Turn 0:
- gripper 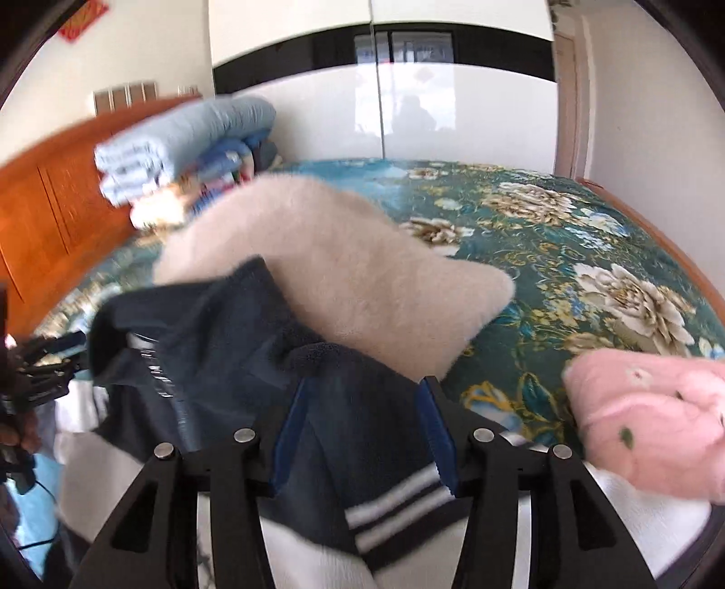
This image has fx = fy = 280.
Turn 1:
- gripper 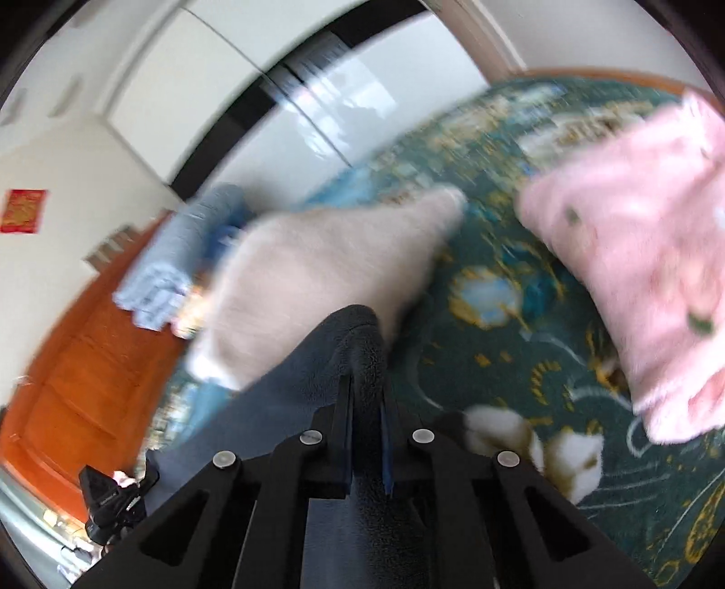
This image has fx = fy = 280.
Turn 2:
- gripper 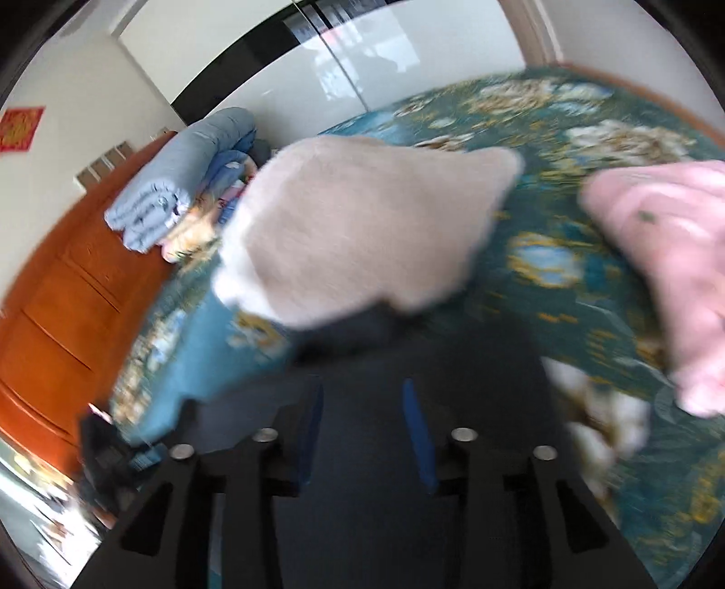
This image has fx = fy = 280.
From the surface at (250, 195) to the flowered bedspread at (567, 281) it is 39.7 centimetres.
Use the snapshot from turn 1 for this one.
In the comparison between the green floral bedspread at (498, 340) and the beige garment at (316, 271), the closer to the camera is the green floral bedspread.
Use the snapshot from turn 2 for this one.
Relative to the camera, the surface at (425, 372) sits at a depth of 20.6 centimetres.
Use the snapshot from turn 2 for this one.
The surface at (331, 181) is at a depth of 25.9 centimetres.
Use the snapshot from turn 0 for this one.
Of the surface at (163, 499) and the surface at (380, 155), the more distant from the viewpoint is the surface at (380, 155).
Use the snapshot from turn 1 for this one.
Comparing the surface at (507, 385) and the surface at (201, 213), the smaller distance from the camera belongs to the surface at (507, 385).
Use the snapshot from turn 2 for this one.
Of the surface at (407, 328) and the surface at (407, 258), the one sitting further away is the surface at (407, 328).
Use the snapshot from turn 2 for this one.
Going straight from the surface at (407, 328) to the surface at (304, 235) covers 13.6 centimetres.
